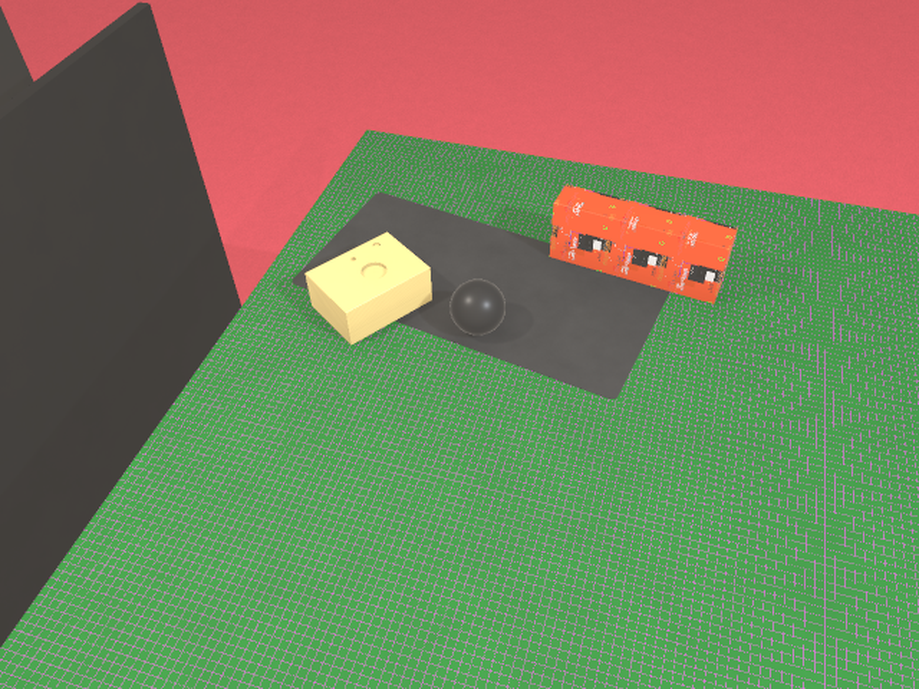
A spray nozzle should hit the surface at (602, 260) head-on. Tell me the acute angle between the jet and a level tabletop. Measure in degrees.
0
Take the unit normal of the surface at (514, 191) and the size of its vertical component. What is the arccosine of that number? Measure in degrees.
0
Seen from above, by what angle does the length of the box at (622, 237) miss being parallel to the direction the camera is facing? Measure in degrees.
63
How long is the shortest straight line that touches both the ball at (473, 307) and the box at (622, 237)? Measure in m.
0.13
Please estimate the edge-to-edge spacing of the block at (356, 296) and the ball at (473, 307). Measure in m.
0.04
